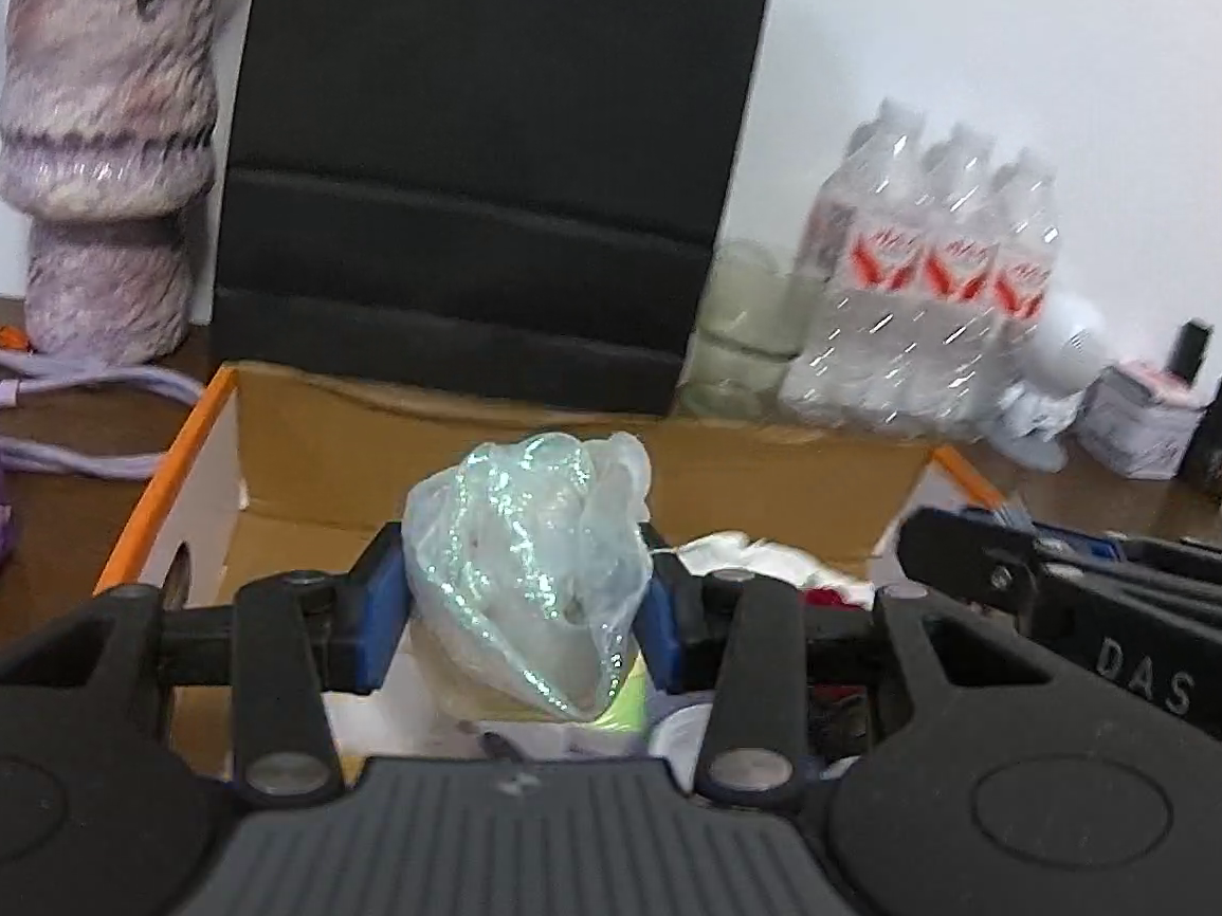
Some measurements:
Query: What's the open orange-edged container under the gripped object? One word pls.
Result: Box
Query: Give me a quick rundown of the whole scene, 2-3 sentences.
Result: A black gripper with blue pads is holding a shiny, translucent whitish object over an open cardboard box with orange edges and assorted items inside. Behind it, a tall black folded panel or bag stands against a white wall, with clear plastic bottles with red-and-white labels to the right. A fuzzy pinkish-grey object and a pale purple cable are on the left.
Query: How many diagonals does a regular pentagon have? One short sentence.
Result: A regular pentagon has five diagonals.
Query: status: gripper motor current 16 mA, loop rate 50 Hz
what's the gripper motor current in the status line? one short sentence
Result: The gripper motor current is 16 mA.
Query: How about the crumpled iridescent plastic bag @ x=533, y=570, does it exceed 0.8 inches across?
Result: Yes
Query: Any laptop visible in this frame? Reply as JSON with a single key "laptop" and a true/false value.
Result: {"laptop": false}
